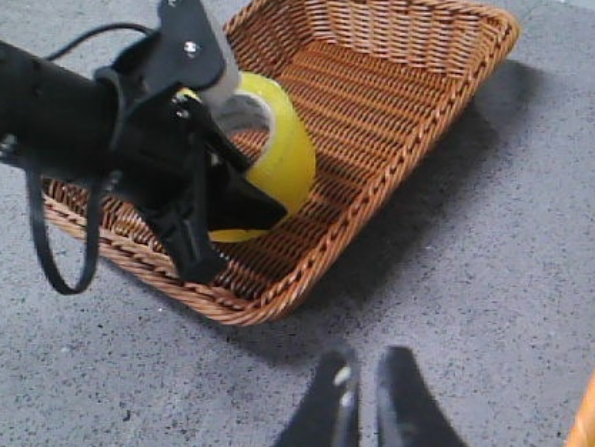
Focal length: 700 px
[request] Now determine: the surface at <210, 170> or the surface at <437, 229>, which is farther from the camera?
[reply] surface at <437, 229>
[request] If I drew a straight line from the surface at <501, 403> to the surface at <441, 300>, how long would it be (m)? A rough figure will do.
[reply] 0.08
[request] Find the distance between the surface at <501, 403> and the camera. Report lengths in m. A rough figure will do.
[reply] 0.40
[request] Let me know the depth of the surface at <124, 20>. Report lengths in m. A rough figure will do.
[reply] 0.79
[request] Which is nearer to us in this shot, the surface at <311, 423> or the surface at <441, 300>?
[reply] surface at <311, 423>
